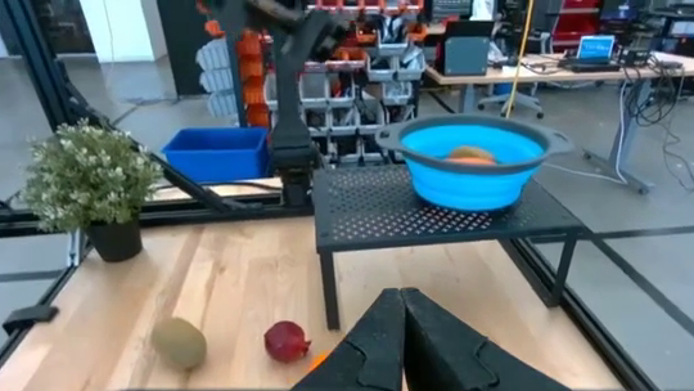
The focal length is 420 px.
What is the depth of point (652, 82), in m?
2.527
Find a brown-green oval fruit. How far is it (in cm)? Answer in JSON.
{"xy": [177, 338], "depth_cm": 47.5}
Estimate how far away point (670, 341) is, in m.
1.644
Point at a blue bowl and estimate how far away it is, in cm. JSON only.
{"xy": [463, 187], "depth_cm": 48.3}
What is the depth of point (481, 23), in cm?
216.4
